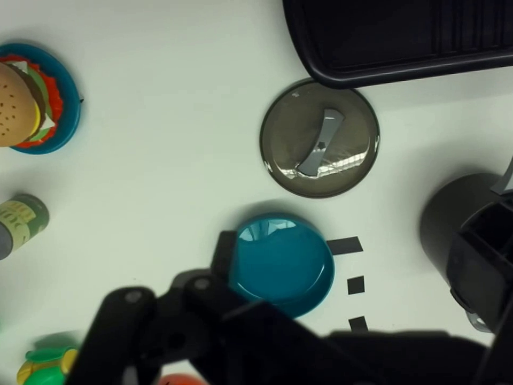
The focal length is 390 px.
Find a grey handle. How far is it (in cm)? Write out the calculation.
Location: (334, 118)
Edge pixels: (305, 175), (336, 110)
Span in the image = √((336 − 305)² + (175 − 110)²) = 72 px
True span ≈ 6.7 cm
Depth = focal length × true span ÷ span in the image = 390 × 6.7 ÷ 72 = 36.3 cm
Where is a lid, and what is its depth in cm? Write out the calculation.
Location: (319, 138)
Edge pixels: (262, 129), (376, 152)
Span in the image = √((376 − 262)² + (152 − 129)²) = 116 px
True span ≈ 11.1 cm
Depth = focal length × true span ÷ span in the image = 390 × 11.1 ÷ 116 = 37.3 cm
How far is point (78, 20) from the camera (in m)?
0.343
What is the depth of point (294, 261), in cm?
41.1
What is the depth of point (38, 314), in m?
0.442
